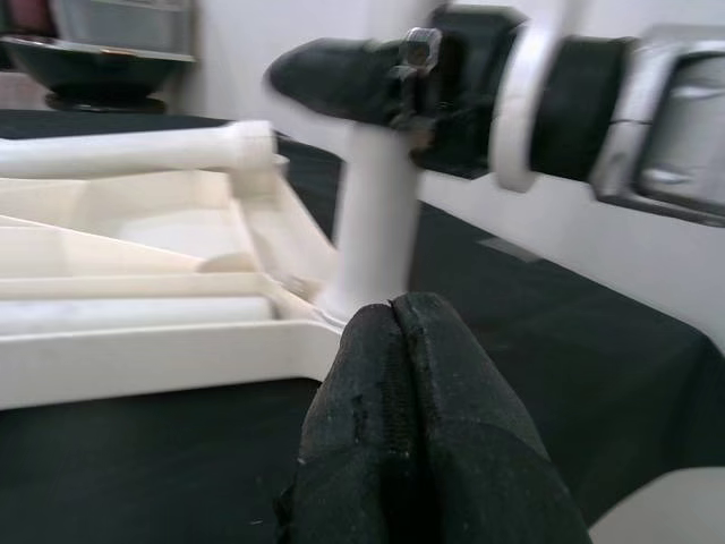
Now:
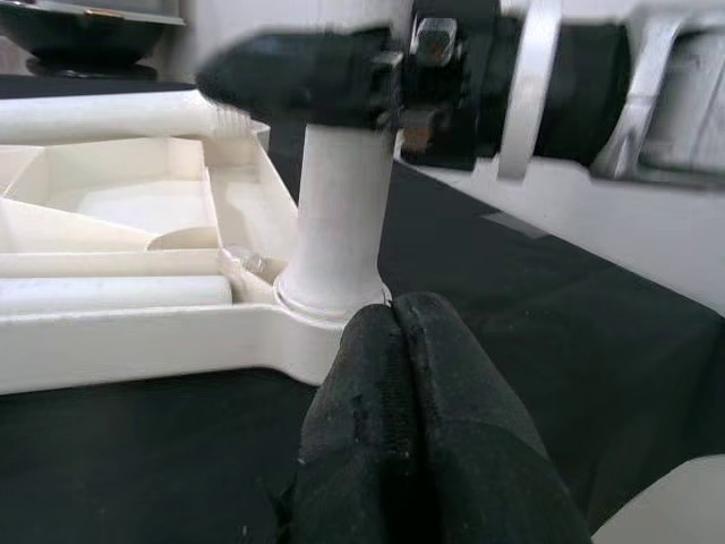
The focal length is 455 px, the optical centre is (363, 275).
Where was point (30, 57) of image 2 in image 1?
[48, 92]
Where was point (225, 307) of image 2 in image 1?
[268, 323]
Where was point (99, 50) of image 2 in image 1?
[112, 85]
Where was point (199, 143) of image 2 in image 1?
[225, 175]
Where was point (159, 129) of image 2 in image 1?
[188, 163]
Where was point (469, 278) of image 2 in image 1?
[472, 298]
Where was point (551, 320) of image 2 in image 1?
[547, 335]
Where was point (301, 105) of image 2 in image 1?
moved
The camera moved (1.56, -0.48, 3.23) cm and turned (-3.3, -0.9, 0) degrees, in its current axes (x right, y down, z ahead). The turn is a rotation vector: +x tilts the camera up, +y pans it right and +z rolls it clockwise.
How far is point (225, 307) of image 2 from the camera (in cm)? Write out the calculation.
In image 1: (268, 323)
Lens distortion: small
Without the rotation = (268, 323) rotated by (3.3, 0.9, 0) degrees = (276, 297)
Shift in x = 276 - 225 = 51 px
Pixels from centre = 276 - 363 = -87 px
Depth = (focal length * move right - pixels from centre * move ahead) / shift = (455 * 1.56 - (-87) * 3.23) / 51 = (709.8 - (-281.01)) / 51 = 990.81 / 51 = 19.4 cm
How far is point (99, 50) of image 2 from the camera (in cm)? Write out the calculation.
In image 1: (112, 85)
Lens distortion: small
Without the rotation = (112, 85) rotated by (3.3, 0.9, 0) degrees = (115, 55)
Shift in x = 115 - 99 = 16 px
Pixels from centre = 115 - 363 = -248 px
Depth = (focal length * move right - pixels from centre * move ahead) / shift = (455 * 1.56 - (-248) * 3.23) / 16 = (709.8 - (-801.04)) / 16 = 1510.84 / 16 = 94.4 cm
